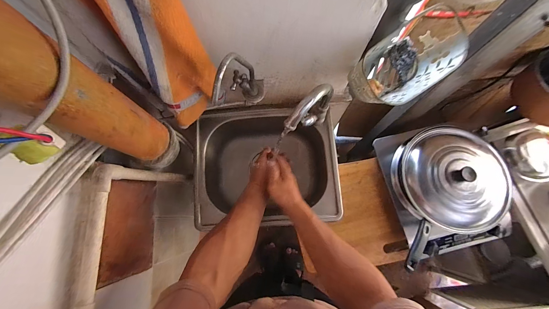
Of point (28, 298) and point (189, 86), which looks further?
point (189, 86)

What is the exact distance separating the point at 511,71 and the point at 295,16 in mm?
778

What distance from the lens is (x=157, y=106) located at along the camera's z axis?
0.592m

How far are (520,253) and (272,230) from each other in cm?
105.3

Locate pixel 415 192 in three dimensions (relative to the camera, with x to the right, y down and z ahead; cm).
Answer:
(41.1, 11.1, 68.3)

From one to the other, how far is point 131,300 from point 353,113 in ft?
3.070

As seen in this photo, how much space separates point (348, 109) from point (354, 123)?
0.062 metres

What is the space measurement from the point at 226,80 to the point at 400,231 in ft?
2.317

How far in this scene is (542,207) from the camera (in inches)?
28.46

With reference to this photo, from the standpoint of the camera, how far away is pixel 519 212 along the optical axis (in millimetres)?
739

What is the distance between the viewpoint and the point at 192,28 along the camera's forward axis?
0.330 metres

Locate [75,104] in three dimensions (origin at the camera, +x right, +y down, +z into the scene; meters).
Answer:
(-0.204, -0.052, 0.241)

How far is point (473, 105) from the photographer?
869 mm

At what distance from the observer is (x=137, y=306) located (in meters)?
0.440

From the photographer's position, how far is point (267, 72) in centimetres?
49.9

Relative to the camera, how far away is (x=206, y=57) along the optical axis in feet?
1.258

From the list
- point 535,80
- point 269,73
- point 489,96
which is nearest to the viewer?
point 269,73

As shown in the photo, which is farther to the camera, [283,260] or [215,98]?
[283,260]

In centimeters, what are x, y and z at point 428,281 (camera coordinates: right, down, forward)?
(80.2, 65.9, 122.0)

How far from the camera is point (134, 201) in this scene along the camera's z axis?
478mm

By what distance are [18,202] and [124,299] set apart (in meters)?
0.252

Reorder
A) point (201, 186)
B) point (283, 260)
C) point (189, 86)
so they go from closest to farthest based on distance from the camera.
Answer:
point (189, 86) < point (201, 186) < point (283, 260)
